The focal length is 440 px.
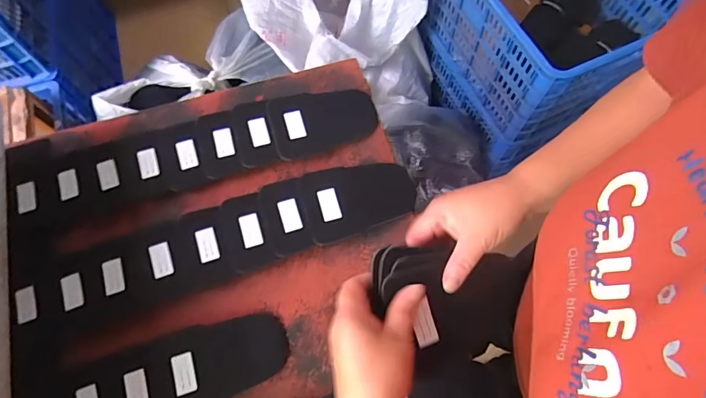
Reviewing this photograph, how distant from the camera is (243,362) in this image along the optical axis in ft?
1.575

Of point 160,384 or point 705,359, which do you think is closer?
point 705,359

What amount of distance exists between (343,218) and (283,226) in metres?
0.074

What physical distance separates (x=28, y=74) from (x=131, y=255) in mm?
847

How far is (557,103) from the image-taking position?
999mm

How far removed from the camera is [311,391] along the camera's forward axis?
1.550 feet

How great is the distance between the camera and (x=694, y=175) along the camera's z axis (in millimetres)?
244

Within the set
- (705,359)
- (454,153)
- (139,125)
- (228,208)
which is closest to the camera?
(705,359)

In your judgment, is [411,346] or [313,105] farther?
[313,105]

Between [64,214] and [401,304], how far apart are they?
1.435 ft

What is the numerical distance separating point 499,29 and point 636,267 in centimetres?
85.0

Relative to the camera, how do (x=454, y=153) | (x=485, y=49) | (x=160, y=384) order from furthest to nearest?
(x=454, y=153) → (x=485, y=49) → (x=160, y=384)

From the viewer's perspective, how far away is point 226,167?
55.1cm

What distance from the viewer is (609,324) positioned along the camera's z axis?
258mm

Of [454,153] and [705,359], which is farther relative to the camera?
[454,153]

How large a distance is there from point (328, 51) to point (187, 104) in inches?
25.86

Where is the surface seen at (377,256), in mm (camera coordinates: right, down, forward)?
(22, 52, 394)

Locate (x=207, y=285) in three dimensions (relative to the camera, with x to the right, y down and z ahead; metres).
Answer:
(-0.169, 0.100, 0.505)

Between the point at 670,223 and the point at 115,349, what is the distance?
1.700ft

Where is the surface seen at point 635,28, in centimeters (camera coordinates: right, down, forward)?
(69.2, -41.7, 106.8)

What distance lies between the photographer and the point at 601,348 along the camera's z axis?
0.837 feet

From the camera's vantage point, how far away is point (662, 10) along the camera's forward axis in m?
1.011

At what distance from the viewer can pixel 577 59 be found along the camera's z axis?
44.71 inches
